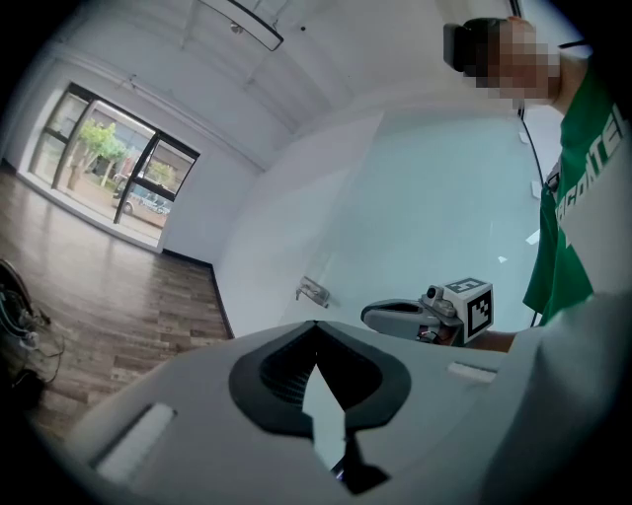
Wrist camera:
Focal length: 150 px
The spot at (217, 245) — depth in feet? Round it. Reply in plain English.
Somewhere near 8 feet.

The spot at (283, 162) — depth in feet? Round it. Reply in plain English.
Somewhere near 6 feet.

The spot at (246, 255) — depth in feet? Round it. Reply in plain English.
Somewhere near 5 feet.

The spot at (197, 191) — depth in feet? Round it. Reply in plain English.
Somewhere near 7 feet.

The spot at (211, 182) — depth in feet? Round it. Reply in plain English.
Somewhere near 7 feet.

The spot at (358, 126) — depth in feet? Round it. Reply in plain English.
Somewhere near 4 feet.

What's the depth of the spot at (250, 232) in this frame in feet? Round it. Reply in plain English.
Roughly 6 feet from the viewpoint.

